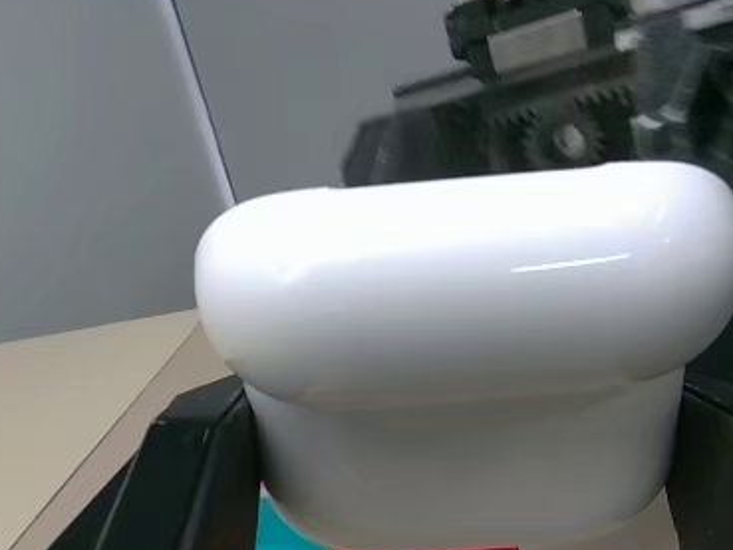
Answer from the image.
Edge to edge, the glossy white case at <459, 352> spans 4.5 centimeters.
